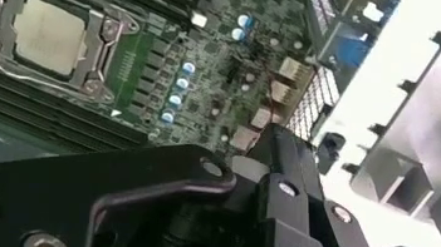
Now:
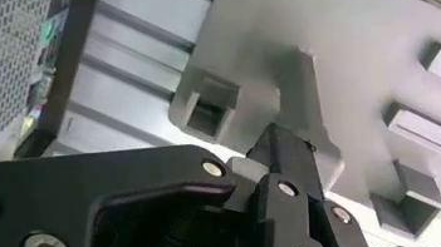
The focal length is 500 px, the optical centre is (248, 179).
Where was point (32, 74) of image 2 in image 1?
hidden
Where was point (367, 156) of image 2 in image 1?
out of view
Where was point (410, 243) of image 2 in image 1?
out of view
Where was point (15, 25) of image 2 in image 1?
hidden
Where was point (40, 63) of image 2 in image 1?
hidden
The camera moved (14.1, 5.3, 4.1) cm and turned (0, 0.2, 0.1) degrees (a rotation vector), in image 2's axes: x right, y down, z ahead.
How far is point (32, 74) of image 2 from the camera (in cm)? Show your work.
Match in image 1: hidden, so can't triangulate
Depth ≈ 29.9 cm
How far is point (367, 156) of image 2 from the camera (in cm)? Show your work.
Match in image 1: out of view, so can't triangulate
Depth ≈ 37.5 cm
